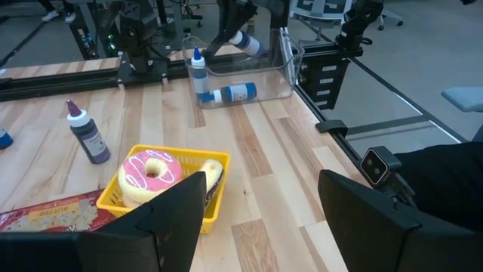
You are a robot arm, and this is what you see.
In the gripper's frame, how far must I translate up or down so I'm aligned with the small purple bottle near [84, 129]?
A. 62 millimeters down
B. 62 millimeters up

A

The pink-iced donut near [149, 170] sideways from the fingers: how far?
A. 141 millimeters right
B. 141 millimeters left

B

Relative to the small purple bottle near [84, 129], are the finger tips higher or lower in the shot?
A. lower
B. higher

A

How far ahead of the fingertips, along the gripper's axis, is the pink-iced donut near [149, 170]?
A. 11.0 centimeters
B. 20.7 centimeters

B

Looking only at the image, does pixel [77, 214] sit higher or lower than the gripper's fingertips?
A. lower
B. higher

A

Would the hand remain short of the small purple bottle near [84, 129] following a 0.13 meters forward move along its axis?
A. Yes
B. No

A

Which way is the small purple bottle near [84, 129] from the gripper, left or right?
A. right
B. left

B

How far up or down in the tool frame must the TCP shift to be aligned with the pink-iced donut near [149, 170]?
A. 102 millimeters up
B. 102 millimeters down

B

